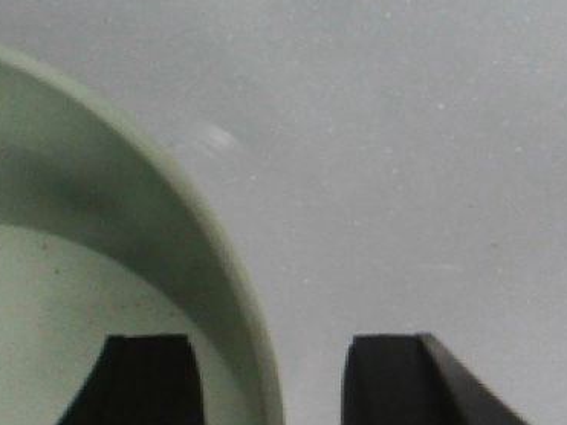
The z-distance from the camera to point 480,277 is 16.6 centimeters.
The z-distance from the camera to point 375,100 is 16.7 centimeters.
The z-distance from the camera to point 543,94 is 16.4 centimeters.
